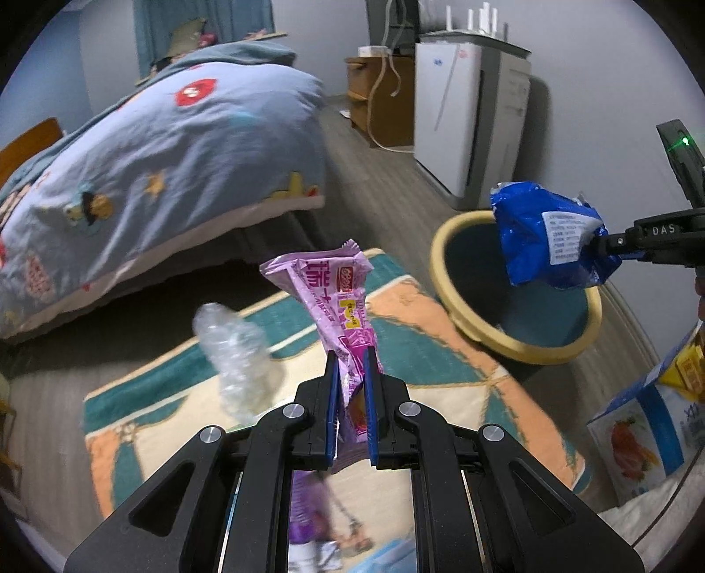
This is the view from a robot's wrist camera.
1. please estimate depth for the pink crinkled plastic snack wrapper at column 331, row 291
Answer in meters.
0.137
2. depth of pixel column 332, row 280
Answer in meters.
0.140
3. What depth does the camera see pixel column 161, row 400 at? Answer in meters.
0.241
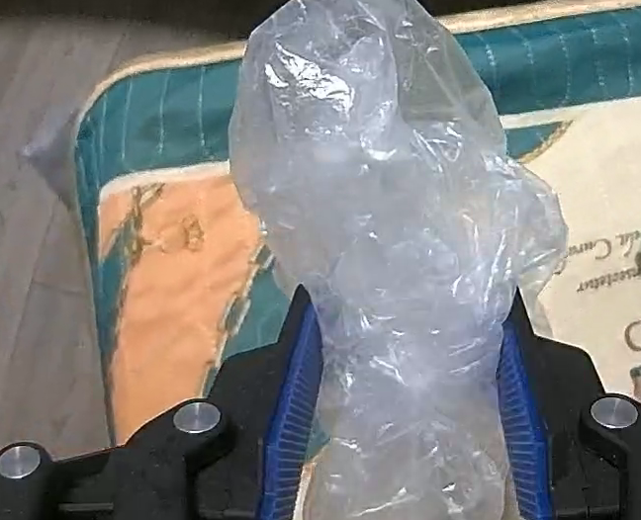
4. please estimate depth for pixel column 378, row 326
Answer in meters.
0.112
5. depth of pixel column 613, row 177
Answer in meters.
0.247
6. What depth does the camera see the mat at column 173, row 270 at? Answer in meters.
0.250
